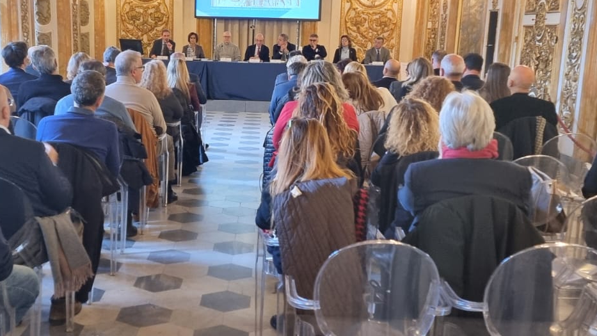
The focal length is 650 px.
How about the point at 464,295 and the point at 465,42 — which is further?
the point at 465,42

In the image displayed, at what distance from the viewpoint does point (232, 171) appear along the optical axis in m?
7.25

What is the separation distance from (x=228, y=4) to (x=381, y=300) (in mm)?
12145

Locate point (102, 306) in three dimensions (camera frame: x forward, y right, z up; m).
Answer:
(3.74, -1.14, -0.81)

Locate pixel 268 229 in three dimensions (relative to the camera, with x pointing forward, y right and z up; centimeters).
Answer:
(314, -15, -30)

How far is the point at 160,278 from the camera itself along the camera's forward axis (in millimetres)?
4215

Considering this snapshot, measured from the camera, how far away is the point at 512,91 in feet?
16.6

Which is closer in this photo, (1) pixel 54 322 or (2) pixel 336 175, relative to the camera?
(2) pixel 336 175

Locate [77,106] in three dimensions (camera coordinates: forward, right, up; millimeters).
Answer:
(3667, -1274, 354)

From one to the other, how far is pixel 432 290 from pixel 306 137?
852 millimetres

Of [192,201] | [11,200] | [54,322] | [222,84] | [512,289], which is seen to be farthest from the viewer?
[222,84]

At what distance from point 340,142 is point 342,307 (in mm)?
1322

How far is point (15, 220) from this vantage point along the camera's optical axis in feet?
8.60

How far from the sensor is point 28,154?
2745mm

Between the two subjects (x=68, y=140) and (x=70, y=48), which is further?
(x=70, y=48)

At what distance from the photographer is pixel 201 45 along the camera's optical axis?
13.8 metres

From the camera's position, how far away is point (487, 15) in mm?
9534

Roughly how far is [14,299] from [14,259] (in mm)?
246

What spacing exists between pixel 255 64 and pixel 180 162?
5.53 metres

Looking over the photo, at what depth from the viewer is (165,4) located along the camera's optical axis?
13.6 metres

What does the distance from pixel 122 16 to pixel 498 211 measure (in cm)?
1253

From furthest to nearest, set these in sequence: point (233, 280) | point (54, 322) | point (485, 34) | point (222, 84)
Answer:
point (222, 84)
point (485, 34)
point (233, 280)
point (54, 322)

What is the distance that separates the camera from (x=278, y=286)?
3007mm
